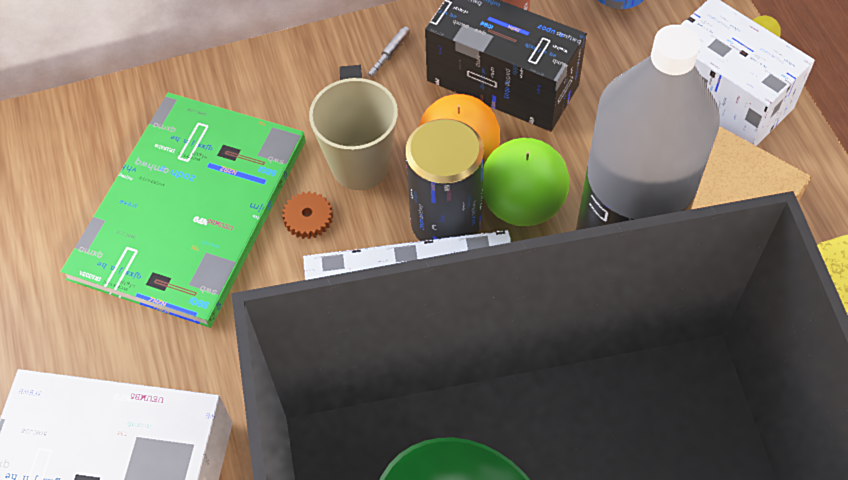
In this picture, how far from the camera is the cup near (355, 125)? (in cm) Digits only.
105.5
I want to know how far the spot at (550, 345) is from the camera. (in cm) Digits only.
90.9
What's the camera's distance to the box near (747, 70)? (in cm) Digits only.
101.7
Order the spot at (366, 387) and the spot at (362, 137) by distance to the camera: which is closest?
spot at (366, 387)
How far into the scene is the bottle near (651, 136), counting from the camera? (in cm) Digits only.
76.9
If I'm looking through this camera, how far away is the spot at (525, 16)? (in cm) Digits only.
105.1
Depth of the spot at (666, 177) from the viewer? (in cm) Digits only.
79.4
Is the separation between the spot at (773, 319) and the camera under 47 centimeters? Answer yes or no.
no
